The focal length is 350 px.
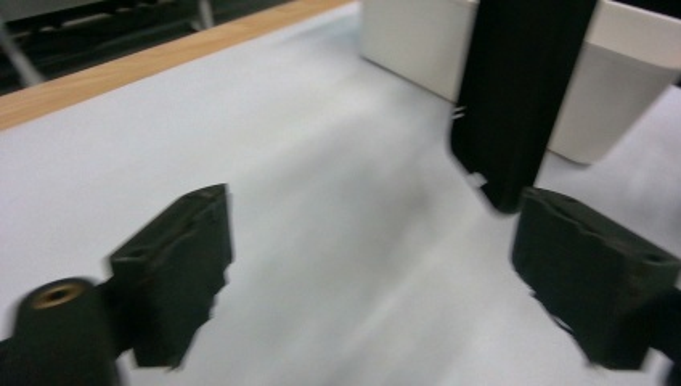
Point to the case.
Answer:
[519, 97]

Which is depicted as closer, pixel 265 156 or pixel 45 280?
pixel 45 280

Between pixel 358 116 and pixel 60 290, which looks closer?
pixel 60 290

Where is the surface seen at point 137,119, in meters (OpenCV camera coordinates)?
(-0.179, -0.065, 0.306)

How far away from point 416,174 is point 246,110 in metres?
0.167

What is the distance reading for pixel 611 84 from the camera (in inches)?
9.49

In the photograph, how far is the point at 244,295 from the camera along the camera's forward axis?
0.670ft

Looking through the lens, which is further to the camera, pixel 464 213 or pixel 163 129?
pixel 163 129

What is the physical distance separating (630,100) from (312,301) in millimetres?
256

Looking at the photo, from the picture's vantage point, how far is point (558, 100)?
154 mm

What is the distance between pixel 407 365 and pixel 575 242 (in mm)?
137

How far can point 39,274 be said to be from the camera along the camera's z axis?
20.6cm

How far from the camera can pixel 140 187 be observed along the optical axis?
0.838 feet

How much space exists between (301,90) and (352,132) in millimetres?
80

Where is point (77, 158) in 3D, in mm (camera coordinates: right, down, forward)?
(-206, -27, 271)

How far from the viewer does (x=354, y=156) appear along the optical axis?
0.945ft

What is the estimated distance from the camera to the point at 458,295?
0.211m

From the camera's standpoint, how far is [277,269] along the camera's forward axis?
216 millimetres
